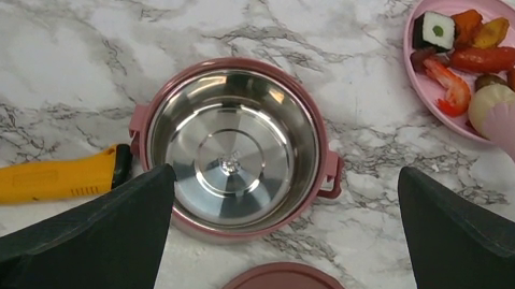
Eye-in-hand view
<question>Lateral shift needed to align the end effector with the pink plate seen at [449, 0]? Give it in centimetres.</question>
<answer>18.4 centimetres right</answer>
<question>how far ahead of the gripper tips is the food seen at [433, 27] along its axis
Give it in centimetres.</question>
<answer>30.0 centimetres</answer>
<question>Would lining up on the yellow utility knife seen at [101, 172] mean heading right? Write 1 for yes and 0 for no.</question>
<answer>0</answer>
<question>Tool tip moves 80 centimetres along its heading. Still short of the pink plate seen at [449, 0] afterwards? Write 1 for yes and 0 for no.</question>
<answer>0</answer>
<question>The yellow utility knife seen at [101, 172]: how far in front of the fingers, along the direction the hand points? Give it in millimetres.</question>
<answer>100 millimetres</answer>
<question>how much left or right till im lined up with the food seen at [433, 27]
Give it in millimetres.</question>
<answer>151 millimetres right</answer>
